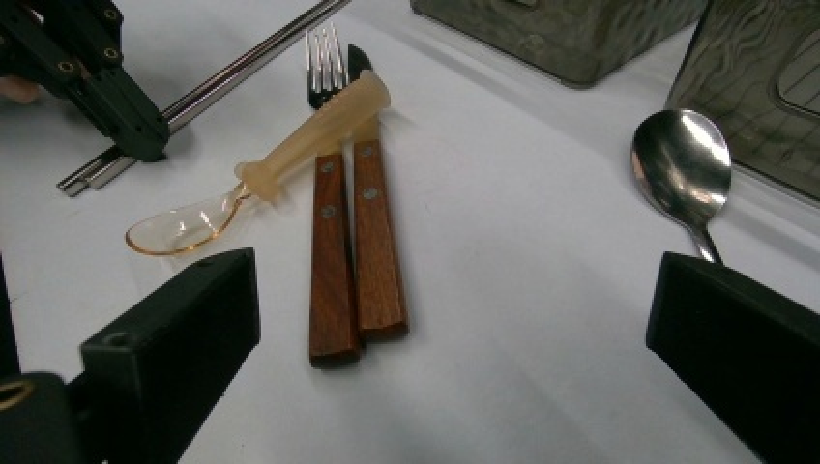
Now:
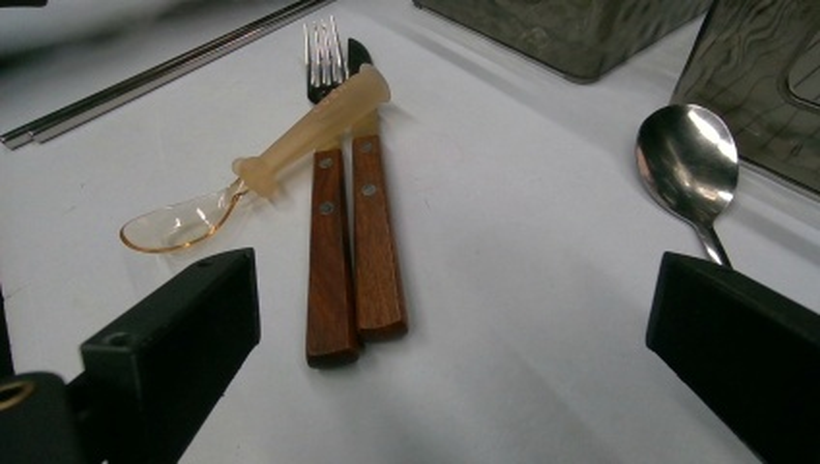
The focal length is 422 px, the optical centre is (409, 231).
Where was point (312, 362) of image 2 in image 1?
[314, 362]
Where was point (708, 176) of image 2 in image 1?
[702, 180]
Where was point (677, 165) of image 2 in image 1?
[672, 168]
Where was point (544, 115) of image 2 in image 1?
[541, 119]
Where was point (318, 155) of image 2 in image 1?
[319, 160]
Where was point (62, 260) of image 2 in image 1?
[67, 263]
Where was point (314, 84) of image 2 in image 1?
[315, 89]
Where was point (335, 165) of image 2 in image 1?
[336, 169]
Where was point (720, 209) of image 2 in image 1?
[713, 212]
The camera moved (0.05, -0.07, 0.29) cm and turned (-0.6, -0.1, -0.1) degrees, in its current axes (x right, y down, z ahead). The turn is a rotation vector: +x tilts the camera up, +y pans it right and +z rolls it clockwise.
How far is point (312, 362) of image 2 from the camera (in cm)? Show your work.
In image 1: (314, 362)
Lens distortion: small
With the camera's turn undone = (314, 362) rotated by (0.6, 0.1, 0.1) degrees = (315, 357)
Parallax in y = 357 - 362 = -5 px, too small to triangulate
Depth ≈ 13.0 cm
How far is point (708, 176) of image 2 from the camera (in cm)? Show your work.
In image 1: (702, 180)
Lens distortion: small
With the camera's turn undone = (702, 180) rotated by (0.6, 0.1, 0.1) degrees = (704, 176)
Parallax in x = 704 - 708 = -4 px, too small to triangulate
Depth ≈ 15.5 cm
